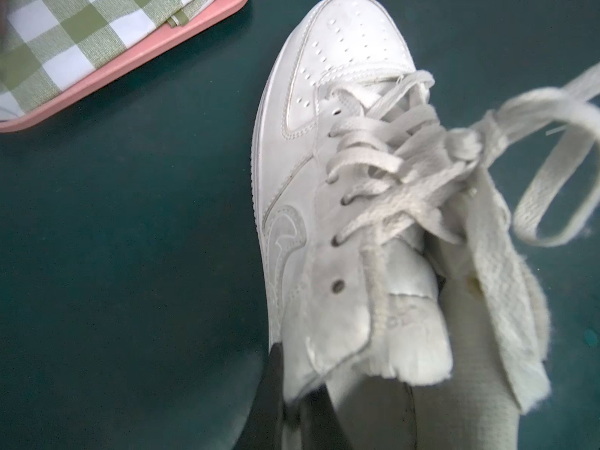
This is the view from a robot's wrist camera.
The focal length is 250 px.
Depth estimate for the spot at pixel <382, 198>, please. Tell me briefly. Roughly 79 mm.
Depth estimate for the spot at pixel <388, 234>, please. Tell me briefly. Roughly 77 mm.
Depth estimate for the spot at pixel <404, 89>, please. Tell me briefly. Roughly 121 mm.
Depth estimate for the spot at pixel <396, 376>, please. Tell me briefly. Roughly 68 mm.
